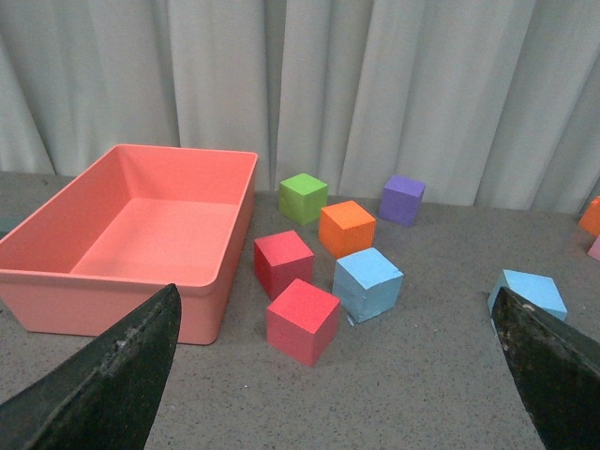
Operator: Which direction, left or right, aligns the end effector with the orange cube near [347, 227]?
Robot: right
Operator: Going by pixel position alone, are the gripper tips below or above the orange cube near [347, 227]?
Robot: below
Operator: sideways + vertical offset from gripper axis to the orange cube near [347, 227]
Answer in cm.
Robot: right by 5.9, down by 19.6
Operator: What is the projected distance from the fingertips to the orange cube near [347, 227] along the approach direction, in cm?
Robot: 38.5
